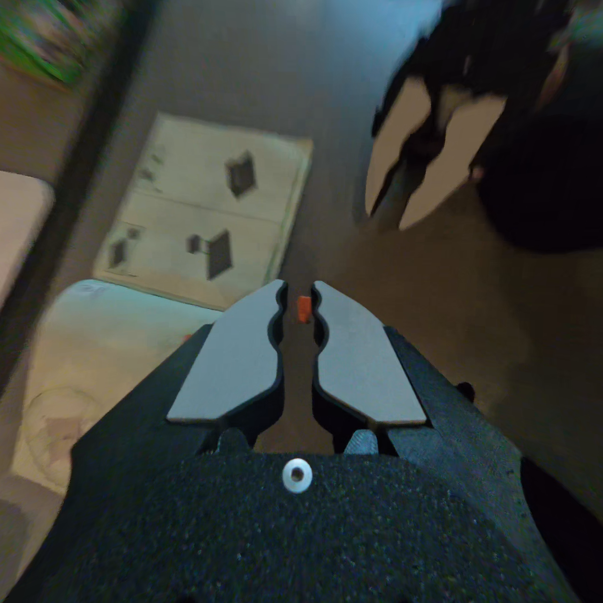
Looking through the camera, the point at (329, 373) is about 7.5 centimetres away.
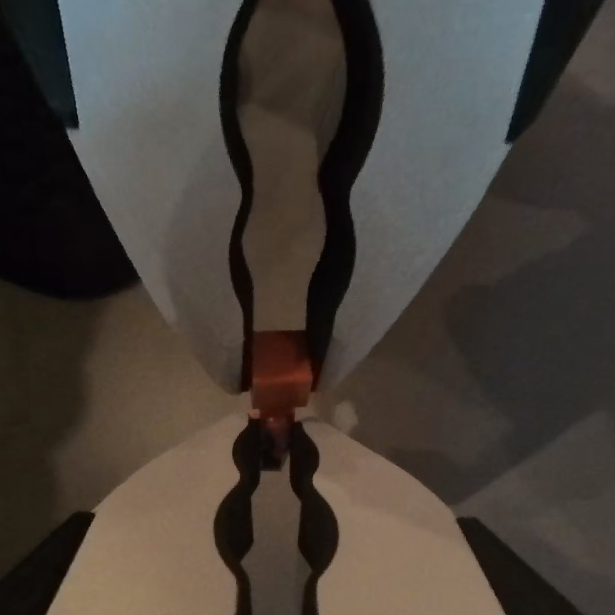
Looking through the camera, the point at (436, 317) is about 18.4 centimetres away.
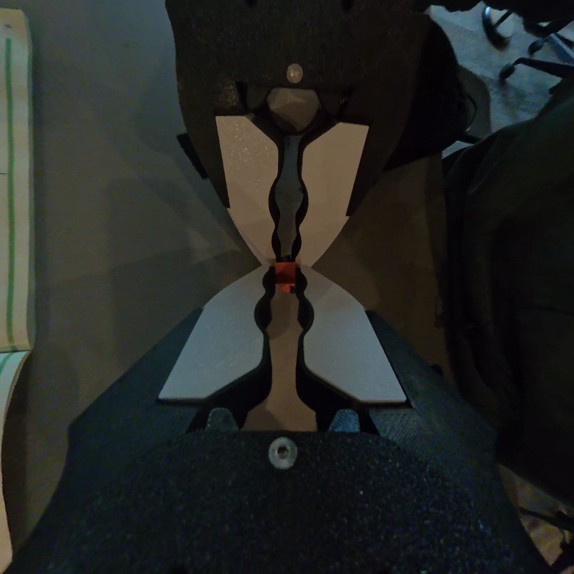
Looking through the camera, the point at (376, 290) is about 22.0 centimetres away.
